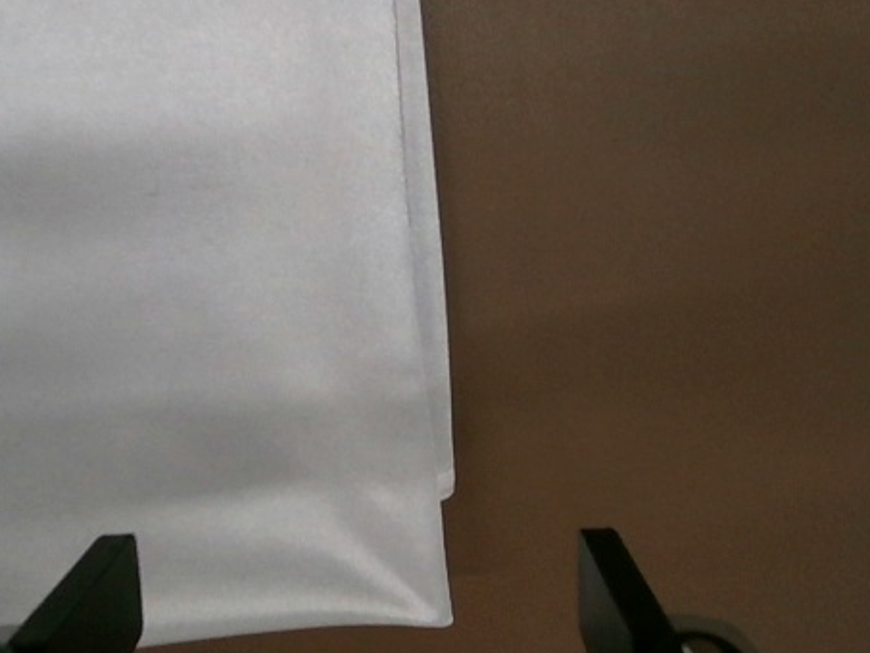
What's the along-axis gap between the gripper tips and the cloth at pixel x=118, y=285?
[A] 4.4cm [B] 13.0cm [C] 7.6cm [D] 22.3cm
C
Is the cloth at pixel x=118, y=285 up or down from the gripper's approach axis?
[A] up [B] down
A
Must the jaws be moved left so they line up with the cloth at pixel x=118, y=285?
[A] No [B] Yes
B
